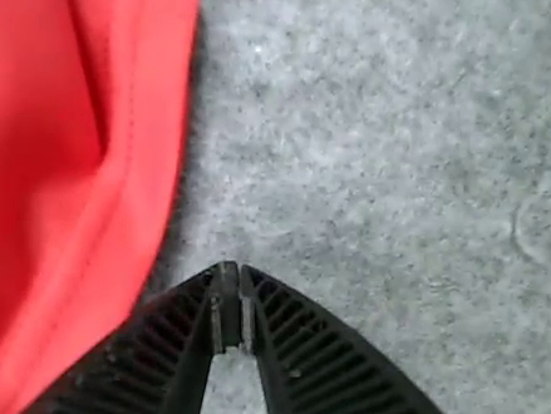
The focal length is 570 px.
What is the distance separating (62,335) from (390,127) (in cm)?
8.3

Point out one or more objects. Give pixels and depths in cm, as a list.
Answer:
- bright red cloth shirt [1,118]: 9.4 cm
- grey felt-like table cover [439,80]: 13.2 cm

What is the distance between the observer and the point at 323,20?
123 millimetres

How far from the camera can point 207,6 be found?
11.9cm

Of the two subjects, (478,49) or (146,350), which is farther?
(478,49)

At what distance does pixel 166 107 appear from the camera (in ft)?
0.370

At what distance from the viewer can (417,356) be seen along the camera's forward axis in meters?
0.142

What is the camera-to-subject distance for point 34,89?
9.7cm

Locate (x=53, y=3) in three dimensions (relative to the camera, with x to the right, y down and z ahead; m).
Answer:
(-0.039, -0.035, 0.098)

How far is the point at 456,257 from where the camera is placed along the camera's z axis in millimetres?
139

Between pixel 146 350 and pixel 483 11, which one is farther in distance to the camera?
pixel 483 11

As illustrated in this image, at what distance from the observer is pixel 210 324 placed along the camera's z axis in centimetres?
11.3

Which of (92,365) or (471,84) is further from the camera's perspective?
(471,84)

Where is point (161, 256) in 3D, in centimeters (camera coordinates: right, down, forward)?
(-2.6, 1.1, 13.0)

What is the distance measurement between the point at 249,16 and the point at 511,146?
0.224 feet

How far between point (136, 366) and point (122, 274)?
0.089 ft

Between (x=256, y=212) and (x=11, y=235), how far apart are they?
0.051m

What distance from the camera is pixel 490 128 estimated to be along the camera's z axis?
0.135m
